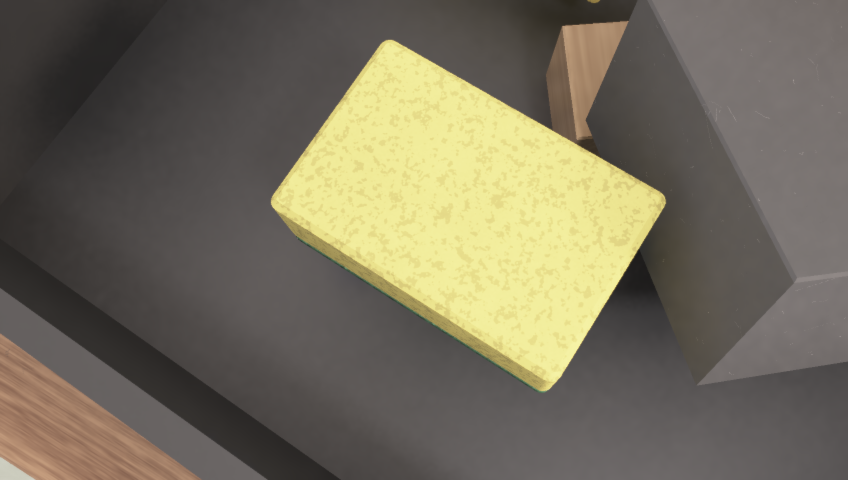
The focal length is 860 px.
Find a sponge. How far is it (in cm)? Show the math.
Pixel: (467, 213)
Opposite edges: (324, 124), (607, 297)
Span in the image = sqrt((607 - 324)^2 + (297 - 124)^2) = 332 px
Actual span ≈ 9.1 cm
Distance = focal length * actual span / span in the image = 860 * 9.1 / 332 = 23.6 cm
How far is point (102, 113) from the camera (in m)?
0.352
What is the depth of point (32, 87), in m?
0.318
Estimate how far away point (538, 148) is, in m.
0.236
